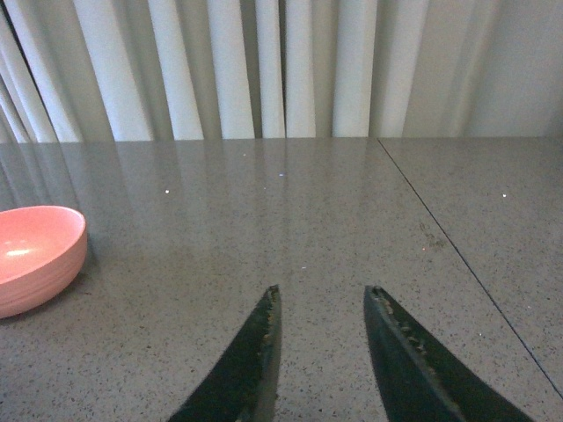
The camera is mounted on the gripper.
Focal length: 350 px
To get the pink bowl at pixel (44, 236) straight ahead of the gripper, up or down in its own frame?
down

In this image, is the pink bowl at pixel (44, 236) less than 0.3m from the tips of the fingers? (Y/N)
N

